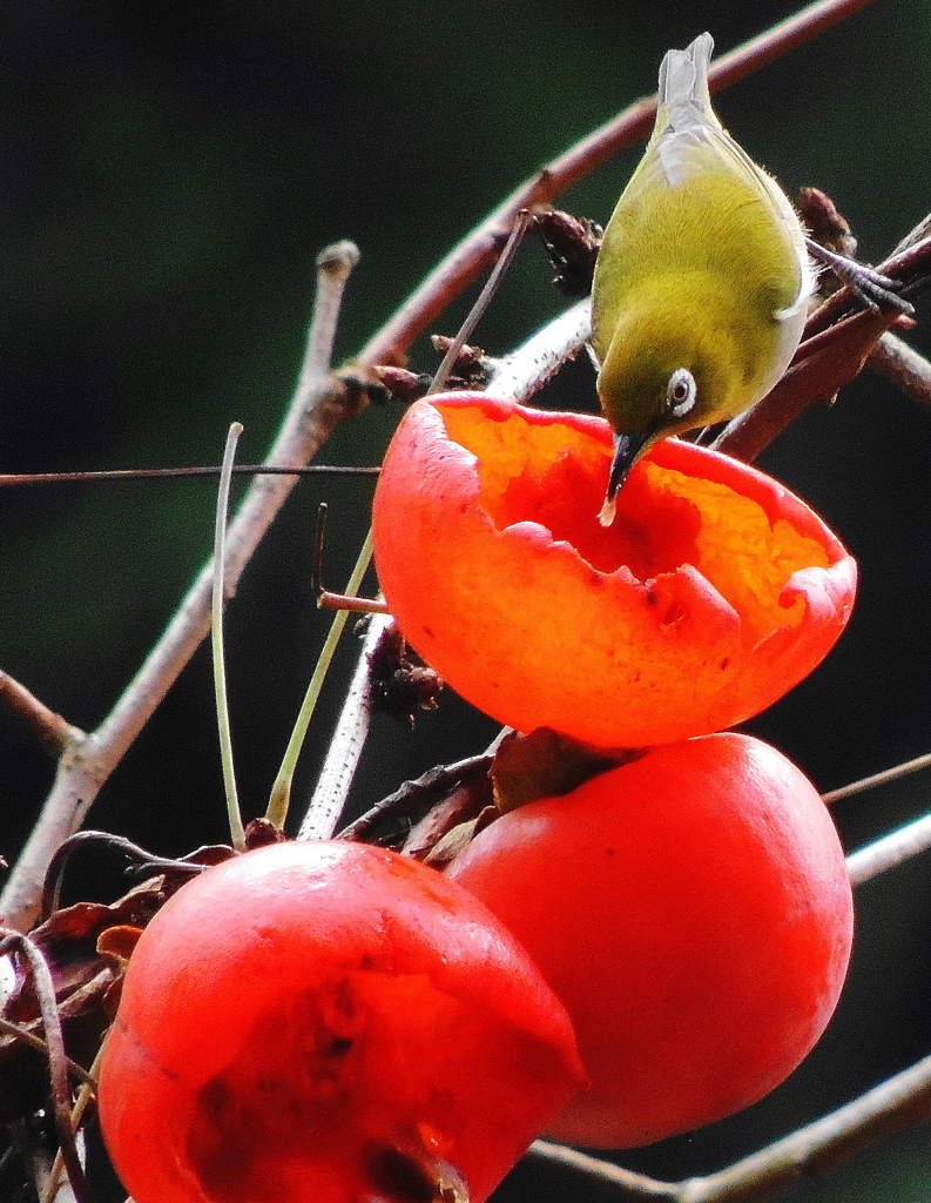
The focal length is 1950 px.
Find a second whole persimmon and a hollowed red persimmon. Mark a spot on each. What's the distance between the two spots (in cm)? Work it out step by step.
Second whole persimmon: pixel (675, 928), depth ≈ 24.6 cm
Hollowed red persimmon: pixel (591, 585), depth ≈ 23.8 cm
Offset in the image plane ≈ 4.4 cm
Depth offset = 24.6 - 23.8 = 0.8 cm
Distance = sqrt(offset in the image plane^2 + depth offset^2) = sqrt(4.4^2 + 0.8^2) = 4.5 cm
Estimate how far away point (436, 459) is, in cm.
24.7
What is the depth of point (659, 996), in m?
0.245
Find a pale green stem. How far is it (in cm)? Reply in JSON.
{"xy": [217, 639], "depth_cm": 31.8}
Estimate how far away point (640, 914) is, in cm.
24.6
